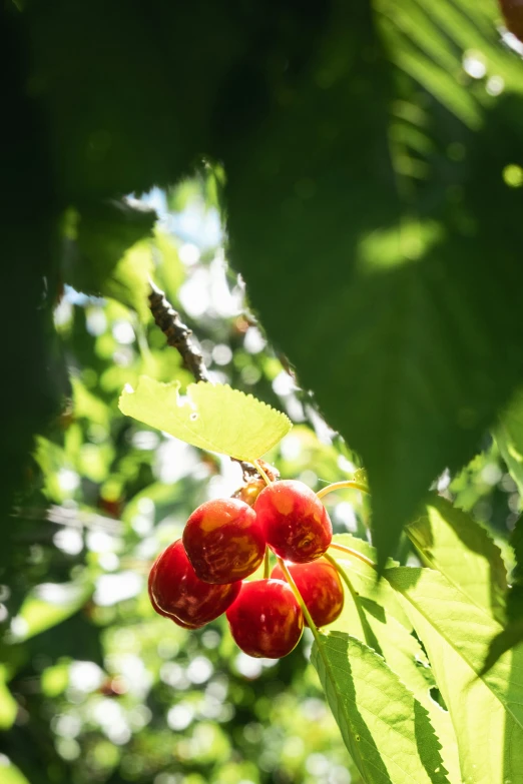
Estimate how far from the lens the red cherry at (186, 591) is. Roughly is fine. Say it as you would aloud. ten inches
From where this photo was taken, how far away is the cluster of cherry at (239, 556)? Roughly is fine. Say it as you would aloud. ten inches
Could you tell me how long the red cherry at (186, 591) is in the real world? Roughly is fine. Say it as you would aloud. one inch
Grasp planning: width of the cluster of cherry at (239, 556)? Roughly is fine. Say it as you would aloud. two inches
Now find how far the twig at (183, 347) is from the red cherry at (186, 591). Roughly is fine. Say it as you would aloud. three inches
